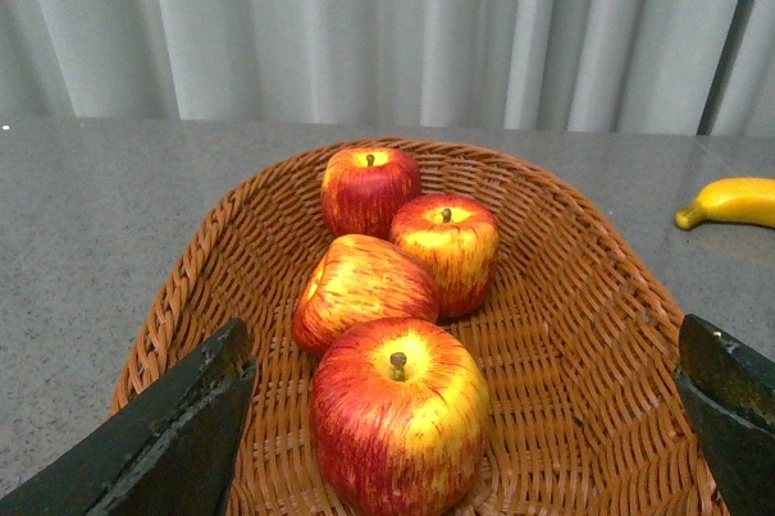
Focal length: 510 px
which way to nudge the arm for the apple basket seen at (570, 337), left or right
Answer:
right
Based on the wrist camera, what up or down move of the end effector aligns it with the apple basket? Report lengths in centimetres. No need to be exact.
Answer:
down: 13 cm
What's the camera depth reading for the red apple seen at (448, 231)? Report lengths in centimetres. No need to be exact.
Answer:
approximately 28 cm
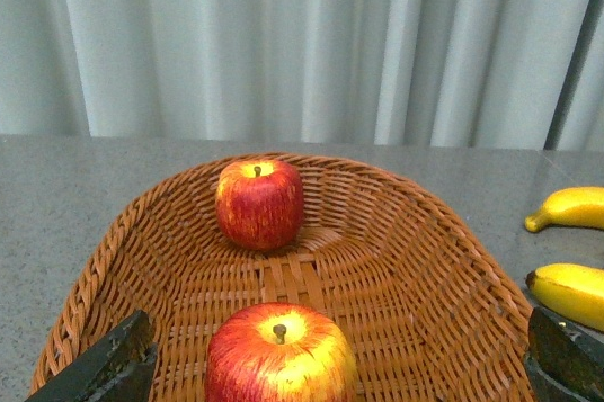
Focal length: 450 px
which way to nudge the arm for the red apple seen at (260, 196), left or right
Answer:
left
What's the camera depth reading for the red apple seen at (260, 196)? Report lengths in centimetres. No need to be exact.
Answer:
approximately 32 cm
